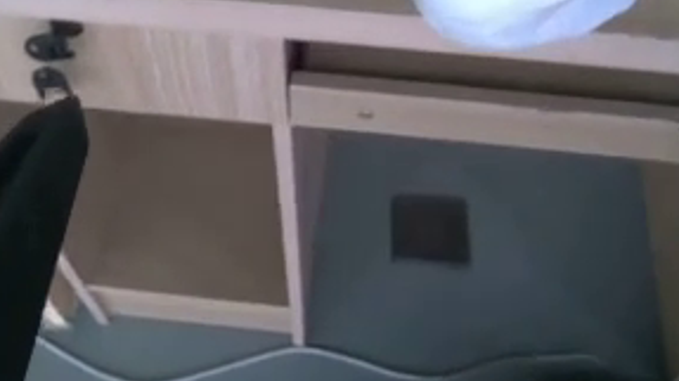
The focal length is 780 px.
Pixel column 635, row 259 lies at roughly 1119 mm from the camera.
From where the picture was taken, pixel column 311, row 365 is about 1033 mm away.
The distance from the camera to pixel column 637, row 320 is 1073 mm.
Of pixel column 197, row 292 and pixel column 419, row 225, the one farther from the camera is pixel column 419, row 225.
